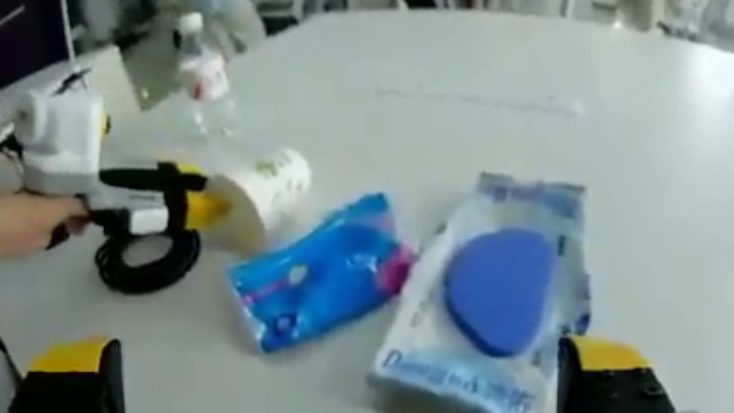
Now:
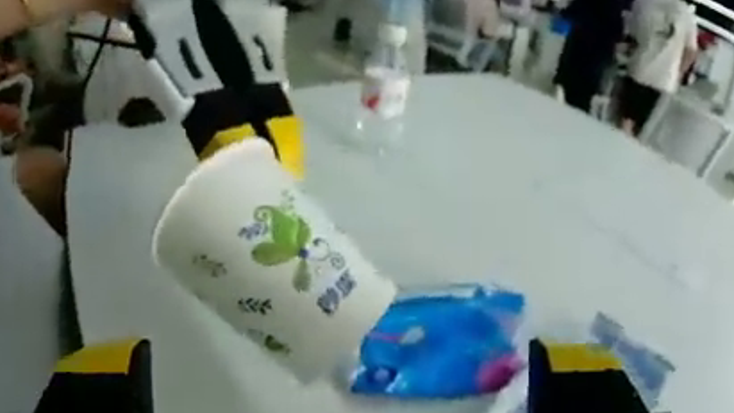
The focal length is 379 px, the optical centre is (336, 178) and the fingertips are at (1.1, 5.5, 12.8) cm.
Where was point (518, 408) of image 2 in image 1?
[428, 296]
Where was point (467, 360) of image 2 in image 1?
[357, 274]
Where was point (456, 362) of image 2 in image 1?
[346, 280]
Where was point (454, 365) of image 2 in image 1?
[346, 284]
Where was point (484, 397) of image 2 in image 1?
[391, 301]
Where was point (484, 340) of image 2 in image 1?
[367, 249]
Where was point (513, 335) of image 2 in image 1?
[394, 232]
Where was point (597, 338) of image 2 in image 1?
[488, 197]
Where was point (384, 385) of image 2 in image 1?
[290, 331]
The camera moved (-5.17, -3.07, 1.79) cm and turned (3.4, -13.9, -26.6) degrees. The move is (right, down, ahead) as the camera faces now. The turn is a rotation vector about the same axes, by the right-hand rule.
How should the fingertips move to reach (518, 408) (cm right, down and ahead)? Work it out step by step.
In image 1: (428, 296)
Lens distortion: too large to triangulate
Depth by eye: about 19.6 cm
Right of the camera: about 12.1 cm
Down from the camera: about 15.3 cm
Offset = (right, down, depth) - fingertips = (12.1, 15.3, 19.6) - (1.1, 5.5, 12.8) = (11.0, 9.8, 6.8) cm
Would closing now pinch that exact spot? no
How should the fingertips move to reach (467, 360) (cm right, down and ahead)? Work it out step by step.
In image 1: (357, 274)
Lens distortion: too large to triangulate
Depth by eye: about 22.8 cm
Right of the camera: about 9.0 cm
Down from the camera: about 12.5 cm
Offset = (right, down, depth) - fingertips = (9.0, 12.5, 22.8) - (1.1, 5.5, 12.8) = (7.9, 7.0, 10.0) cm
Would closing now pinch that exact spot? no
